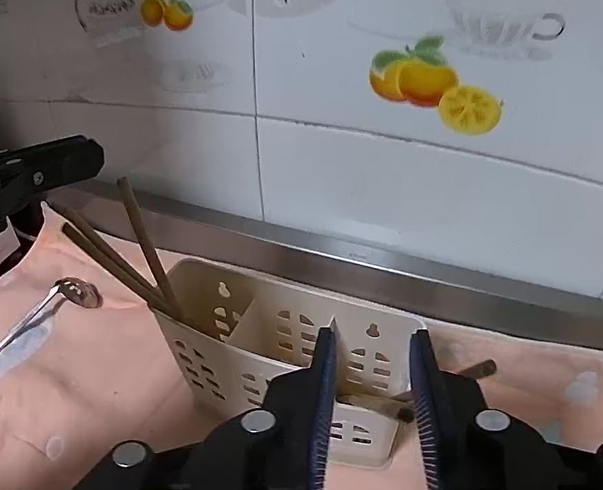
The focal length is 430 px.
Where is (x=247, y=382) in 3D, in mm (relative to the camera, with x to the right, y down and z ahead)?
(-40, 96, 288)

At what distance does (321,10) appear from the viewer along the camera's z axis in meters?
0.276

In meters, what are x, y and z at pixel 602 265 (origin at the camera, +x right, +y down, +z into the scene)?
(0.250, 0.019, 0.291)

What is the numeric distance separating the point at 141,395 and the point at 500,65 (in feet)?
1.396

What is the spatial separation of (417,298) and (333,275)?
0.079m

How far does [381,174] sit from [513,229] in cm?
11.7

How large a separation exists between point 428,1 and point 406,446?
35.8cm

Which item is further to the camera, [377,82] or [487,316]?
[487,316]

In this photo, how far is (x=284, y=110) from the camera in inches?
13.34

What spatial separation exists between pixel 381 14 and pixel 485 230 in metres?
0.189

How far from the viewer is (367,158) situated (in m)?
0.333

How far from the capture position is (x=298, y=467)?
0.227 feet

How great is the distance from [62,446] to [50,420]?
0.034m

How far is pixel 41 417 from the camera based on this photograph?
356mm

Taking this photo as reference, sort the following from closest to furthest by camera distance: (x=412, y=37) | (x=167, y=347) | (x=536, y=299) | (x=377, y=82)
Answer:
(x=412, y=37)
(x=377, y=82)
(x=536, y=299)
(x=167, y=347)

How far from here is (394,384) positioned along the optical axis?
32.3 cm

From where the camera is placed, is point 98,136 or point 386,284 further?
point 98,136

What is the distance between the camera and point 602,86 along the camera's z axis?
0.218m

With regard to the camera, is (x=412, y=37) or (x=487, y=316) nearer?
(x=412, y=37)

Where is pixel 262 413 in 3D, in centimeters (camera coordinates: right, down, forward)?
(-0.9, 3.4, 8.1)

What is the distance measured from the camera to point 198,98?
1.206 ft

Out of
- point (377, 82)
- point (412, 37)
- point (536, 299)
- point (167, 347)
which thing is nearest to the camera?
point (412, 37)

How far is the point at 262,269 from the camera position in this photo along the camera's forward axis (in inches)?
16.48
